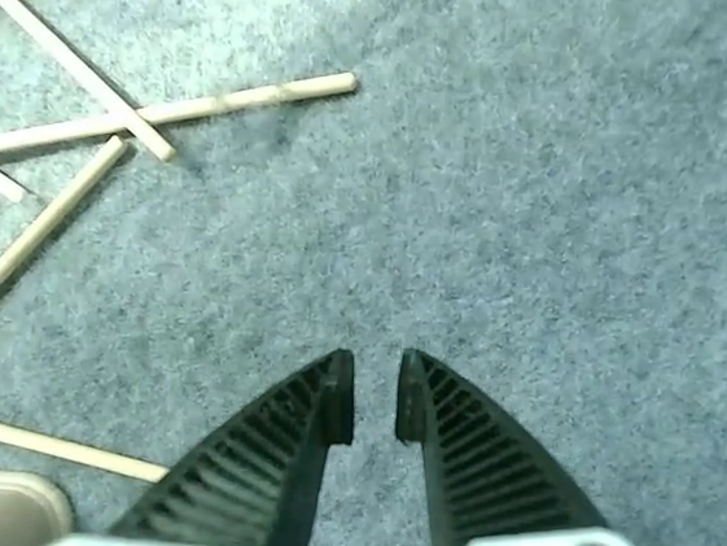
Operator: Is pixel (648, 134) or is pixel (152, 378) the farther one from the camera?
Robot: Pixel (152, 378).
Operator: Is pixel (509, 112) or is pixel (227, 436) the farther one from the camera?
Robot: Pixel (509, 112).
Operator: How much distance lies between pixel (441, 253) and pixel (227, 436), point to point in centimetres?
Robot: 10.3 centimeters.
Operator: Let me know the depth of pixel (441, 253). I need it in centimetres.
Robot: 18.5 centimeters.
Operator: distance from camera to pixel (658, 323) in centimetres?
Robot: 17.3 centimeters.
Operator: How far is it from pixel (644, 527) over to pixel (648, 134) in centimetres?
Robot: 11.9 centimeters.
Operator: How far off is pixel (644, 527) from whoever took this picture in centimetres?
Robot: 17.4 centimeters.
